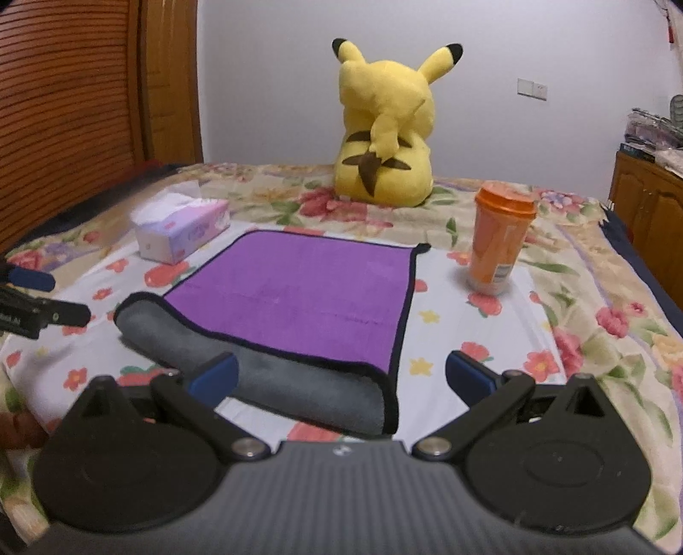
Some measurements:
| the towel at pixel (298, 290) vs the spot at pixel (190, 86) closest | The towel at pixel (298, 290) |
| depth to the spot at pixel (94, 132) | 2 feet |
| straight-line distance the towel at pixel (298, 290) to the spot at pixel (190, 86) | 6 feet |
